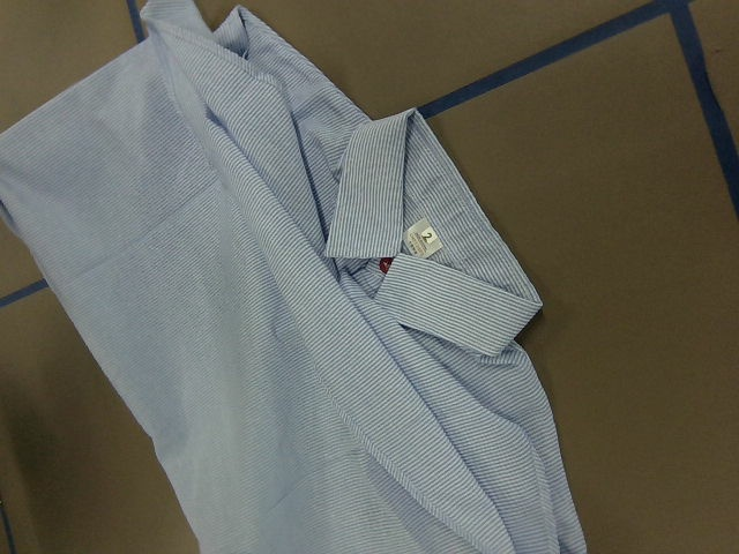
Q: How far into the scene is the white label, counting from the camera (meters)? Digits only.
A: 0.381
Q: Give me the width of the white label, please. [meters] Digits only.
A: 0.021
